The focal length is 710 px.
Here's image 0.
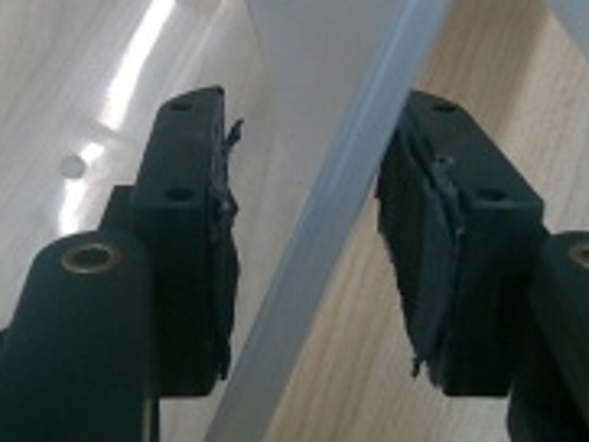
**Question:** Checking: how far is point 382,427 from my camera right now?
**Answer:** Around 6.3 in.

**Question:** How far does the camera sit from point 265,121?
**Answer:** That's 6.9 in.

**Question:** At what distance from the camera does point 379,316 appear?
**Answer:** Around 6.4 in.

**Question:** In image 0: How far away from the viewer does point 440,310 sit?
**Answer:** About 3.4 in.

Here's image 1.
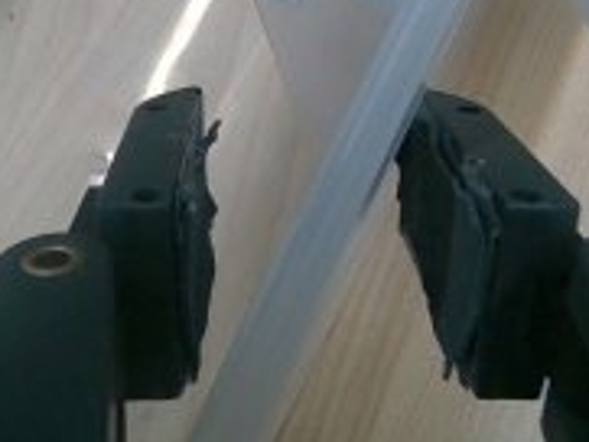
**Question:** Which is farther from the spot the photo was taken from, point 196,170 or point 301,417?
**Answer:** Point 301,417 is the farther one.

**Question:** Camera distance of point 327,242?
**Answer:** 3.4 in.

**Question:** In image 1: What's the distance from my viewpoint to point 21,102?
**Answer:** About 7.2 in.

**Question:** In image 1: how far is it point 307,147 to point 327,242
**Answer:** Looks like 3.4 in.

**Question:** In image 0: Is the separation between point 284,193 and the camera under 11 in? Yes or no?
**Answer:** yes

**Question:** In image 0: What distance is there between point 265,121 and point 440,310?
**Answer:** That's roughly 3.9 in.

